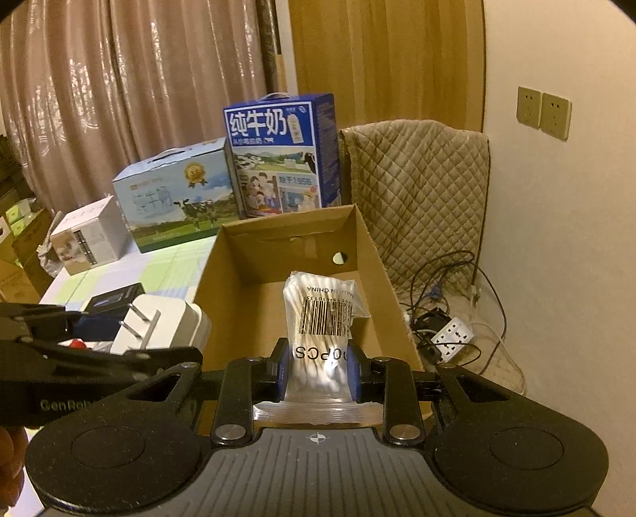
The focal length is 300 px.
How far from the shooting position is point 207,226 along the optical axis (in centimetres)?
66.1

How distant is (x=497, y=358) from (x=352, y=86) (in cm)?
79.4

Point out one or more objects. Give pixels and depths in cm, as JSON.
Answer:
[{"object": "quilted chair", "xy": [417, 199], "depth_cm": 73.2}, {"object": "white box", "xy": [90, 243], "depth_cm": 59.4}, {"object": "power strip", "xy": [453, 336], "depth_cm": 69.3}]

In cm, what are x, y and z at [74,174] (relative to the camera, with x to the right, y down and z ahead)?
(-148.7, -61.8, 128.1)

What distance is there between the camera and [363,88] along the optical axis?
0.60 m

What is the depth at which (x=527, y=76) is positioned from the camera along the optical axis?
0.44m

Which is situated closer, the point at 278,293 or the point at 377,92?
the point at 278,293

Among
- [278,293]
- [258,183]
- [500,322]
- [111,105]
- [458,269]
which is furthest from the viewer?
[111,105]

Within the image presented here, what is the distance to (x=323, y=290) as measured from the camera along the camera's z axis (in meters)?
0.16

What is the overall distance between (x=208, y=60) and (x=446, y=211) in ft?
4.28

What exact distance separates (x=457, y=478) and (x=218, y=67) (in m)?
1.60

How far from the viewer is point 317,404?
5.01 inches

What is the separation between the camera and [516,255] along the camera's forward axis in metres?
0.67

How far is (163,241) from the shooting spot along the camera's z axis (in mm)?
656

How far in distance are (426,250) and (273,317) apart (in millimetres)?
535

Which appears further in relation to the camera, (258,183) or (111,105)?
(111,105)

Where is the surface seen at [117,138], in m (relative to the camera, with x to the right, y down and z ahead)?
(-1.102, -0.756, 1.239)

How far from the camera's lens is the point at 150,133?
128.1cm
